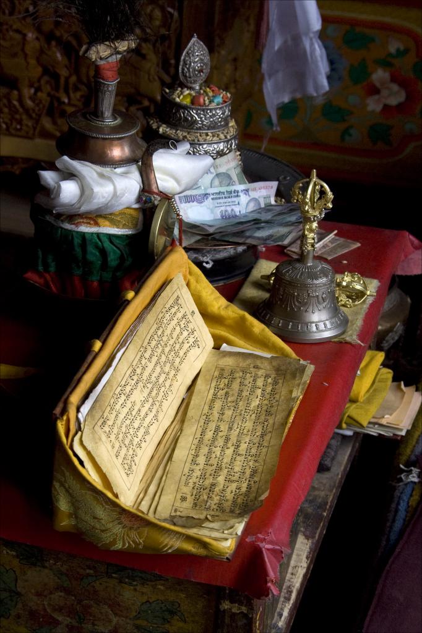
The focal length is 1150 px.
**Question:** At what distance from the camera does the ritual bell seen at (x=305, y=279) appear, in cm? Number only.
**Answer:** 114.7

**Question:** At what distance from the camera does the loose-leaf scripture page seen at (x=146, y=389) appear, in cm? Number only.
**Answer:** 98.2

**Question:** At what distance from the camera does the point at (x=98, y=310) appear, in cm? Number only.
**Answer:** 112.3

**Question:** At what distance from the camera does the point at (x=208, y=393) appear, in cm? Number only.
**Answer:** 105.0

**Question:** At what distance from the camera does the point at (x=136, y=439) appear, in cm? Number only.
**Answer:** 96.1

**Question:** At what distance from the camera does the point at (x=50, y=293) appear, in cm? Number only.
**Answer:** 112.4

